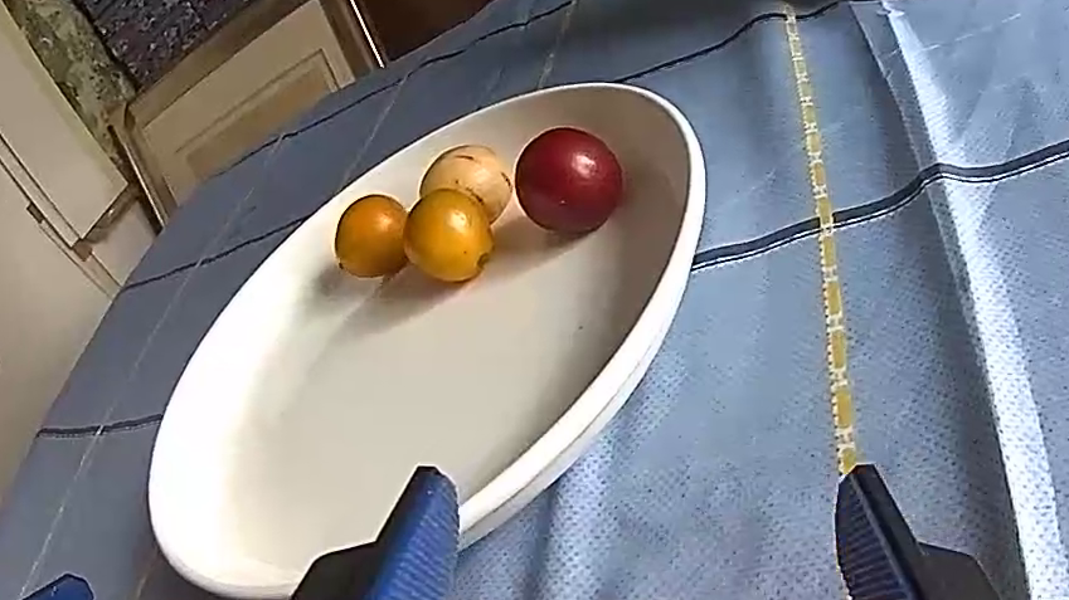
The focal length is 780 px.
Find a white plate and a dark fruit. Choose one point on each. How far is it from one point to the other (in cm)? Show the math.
White plate: at (326, 384), depth ~ 30.9 cm
Dark fruit: at (571, 180), depth ~ 28.3 cm
Gap across the image ~ 13.5 cm
Depth gap = 30.9 - 28.3 = 2.6 cm
Total distance = sqrt(gap across the image**2 + depth gap**2) = sqrt(13.5**2 + 2.6**2) = 13.7 cm
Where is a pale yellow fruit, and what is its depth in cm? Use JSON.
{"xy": [466, 169], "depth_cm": 32.6}
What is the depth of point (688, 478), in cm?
20.7
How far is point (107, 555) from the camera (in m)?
0.311
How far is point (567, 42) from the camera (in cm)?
49.3
